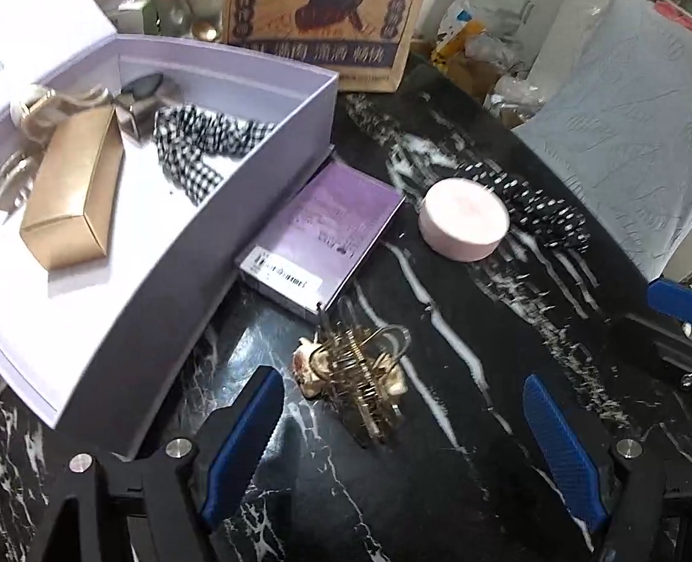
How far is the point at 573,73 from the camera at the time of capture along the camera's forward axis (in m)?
0.59

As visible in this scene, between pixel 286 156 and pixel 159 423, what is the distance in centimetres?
14.1

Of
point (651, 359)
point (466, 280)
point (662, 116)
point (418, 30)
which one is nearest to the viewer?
point (651, 359)

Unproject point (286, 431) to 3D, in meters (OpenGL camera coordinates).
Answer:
(-0.027, -0.063, -0.147)

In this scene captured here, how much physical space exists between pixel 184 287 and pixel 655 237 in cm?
77.3

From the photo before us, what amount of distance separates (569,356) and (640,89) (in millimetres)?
683

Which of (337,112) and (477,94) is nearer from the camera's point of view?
(337,112)

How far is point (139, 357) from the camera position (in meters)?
0.12

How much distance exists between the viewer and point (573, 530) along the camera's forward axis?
0.411 feet

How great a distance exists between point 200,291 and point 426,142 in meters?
0.20

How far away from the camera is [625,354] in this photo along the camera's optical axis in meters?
0.11

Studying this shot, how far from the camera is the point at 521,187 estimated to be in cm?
21.6

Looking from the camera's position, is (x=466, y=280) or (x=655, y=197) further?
(x=655, y=197)

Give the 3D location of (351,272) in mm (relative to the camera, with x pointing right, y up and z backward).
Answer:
(3, 4, -176)

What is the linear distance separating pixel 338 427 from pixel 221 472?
84 mm

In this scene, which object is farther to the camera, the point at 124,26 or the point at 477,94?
the point at 477,94

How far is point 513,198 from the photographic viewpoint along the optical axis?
0.22 m

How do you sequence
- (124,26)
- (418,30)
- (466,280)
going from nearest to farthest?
(466,280)
(124,26)
(418,30)

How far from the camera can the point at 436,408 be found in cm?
15.9

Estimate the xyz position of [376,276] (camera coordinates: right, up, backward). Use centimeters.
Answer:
(1.6, 0.2, -19.4)

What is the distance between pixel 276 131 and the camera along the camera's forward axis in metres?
0.16

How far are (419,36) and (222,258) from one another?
2.19m

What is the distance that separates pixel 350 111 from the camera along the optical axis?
27.5 centimetres
